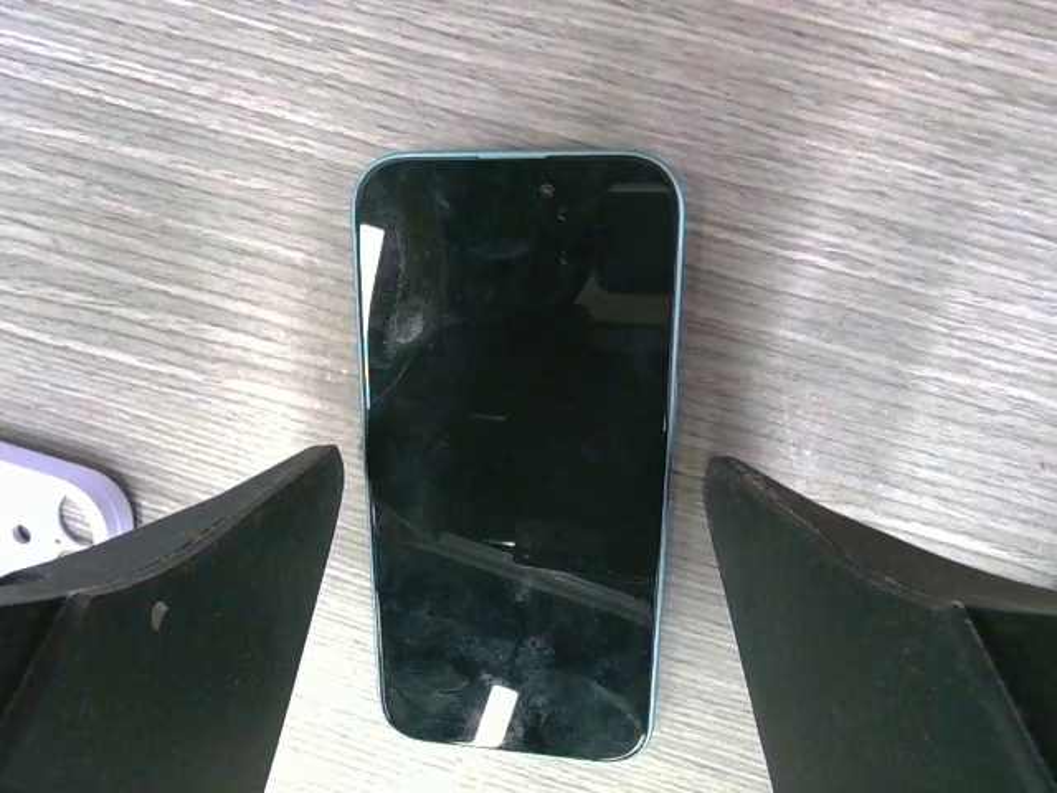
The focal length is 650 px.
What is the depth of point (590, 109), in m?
0.138
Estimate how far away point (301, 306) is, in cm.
15.5
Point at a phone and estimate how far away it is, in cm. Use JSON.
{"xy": [519, 273], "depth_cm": 13.8}
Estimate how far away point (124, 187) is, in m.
0.154
